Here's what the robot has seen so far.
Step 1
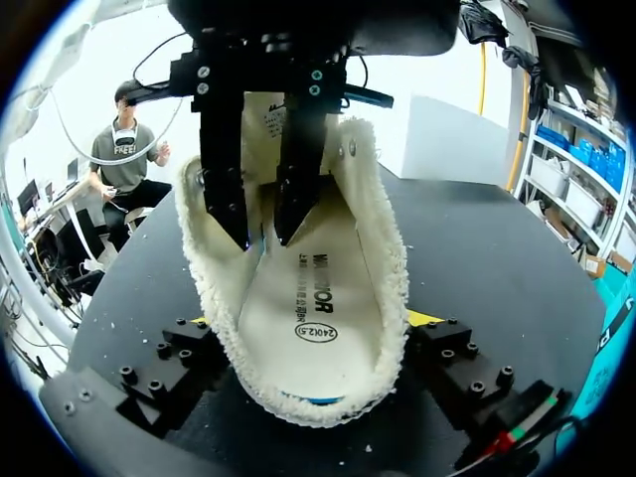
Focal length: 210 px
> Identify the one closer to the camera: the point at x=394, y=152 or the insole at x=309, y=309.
the insole at x=309, y=309
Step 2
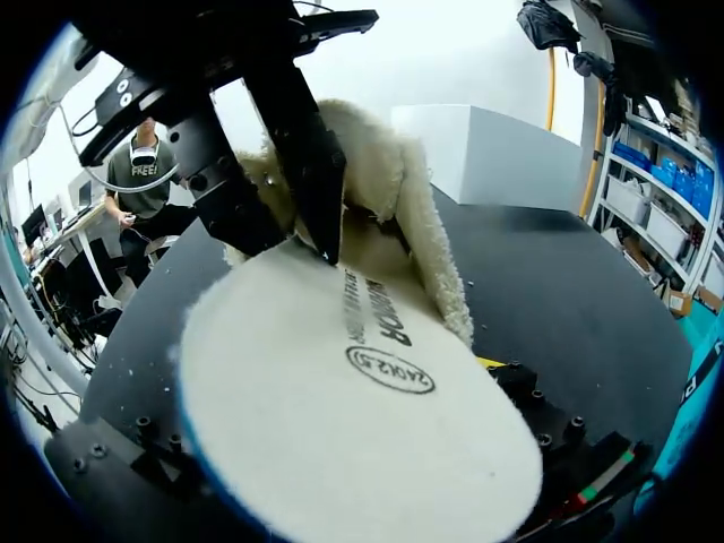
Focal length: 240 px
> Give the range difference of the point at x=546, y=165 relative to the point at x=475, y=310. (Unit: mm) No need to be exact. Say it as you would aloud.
one hundred twenty-five millimetres
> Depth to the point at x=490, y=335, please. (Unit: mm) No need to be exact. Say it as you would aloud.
one hundred thirty-three millimetres
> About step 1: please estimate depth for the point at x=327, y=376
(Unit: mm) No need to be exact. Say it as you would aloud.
sixty-five millimetres
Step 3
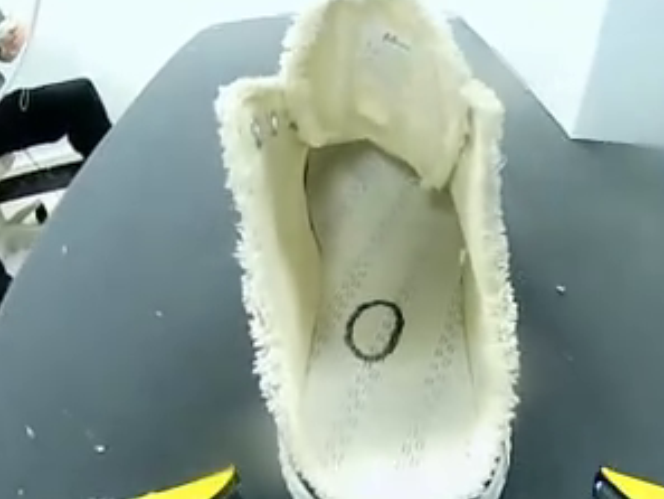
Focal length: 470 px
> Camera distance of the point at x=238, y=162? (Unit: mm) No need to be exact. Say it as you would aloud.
one hundred forty millimetres
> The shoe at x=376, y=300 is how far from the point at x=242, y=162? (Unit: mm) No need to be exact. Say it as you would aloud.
ninety millimetres
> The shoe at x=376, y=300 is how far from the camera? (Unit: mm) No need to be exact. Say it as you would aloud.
two hundred millimetres
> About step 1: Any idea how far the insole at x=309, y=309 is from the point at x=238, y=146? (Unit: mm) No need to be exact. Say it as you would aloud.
eighty-seven millimetres
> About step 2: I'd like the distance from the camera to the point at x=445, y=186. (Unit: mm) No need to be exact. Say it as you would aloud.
three hundred thirty-five millimetres
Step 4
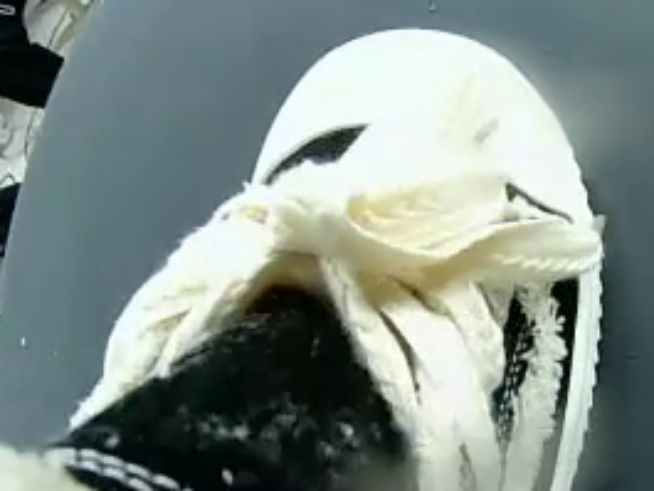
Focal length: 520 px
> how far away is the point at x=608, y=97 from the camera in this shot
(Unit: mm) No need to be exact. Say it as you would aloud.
one hundred fifty-five millimetres
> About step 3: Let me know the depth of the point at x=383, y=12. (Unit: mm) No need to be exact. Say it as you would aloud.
one hundred fifty-five millimetres
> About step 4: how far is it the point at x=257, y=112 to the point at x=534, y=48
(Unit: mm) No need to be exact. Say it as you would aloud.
one hundred four millimetres
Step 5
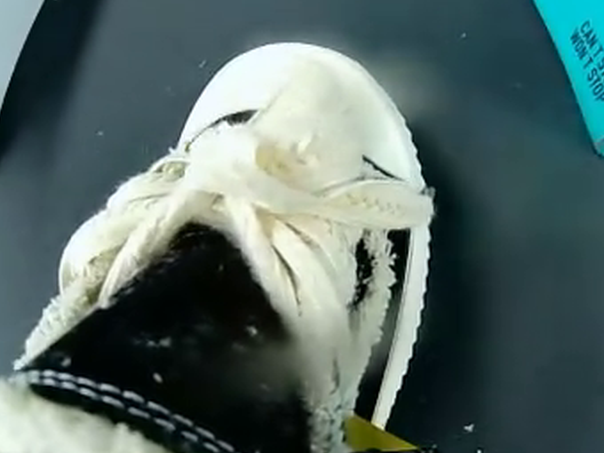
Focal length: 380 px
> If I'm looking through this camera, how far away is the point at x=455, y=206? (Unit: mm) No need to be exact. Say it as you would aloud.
one hundred sixty millimetres
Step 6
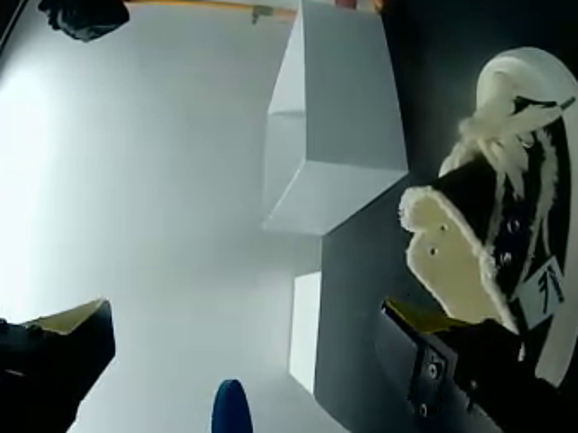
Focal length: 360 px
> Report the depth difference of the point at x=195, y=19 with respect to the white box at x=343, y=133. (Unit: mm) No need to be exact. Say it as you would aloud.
one thousand three hundred eighty-eight millimetres
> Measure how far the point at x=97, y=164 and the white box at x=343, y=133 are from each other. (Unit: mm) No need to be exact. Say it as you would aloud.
one thousand four hundred eighty-six millimetres
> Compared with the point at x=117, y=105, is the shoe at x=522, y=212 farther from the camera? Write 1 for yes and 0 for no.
0
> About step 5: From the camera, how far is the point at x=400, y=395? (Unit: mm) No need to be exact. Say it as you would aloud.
one hundred forty-three millimetres
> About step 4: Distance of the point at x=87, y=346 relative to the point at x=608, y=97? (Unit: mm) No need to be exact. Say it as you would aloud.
two hundred twenty-one millimetres
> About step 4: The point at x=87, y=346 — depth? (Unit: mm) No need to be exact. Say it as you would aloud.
two hundred five millimetres
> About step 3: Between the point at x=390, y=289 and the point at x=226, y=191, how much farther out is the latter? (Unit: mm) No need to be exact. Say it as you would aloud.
eighty-five millimetres
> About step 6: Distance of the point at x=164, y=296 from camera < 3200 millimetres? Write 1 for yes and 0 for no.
1
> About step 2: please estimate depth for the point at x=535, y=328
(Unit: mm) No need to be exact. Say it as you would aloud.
one hundred thirty-two millimetres
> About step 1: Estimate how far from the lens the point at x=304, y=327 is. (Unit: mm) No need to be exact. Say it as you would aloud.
eighty-eight millimetres
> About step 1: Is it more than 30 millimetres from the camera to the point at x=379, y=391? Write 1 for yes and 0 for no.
1
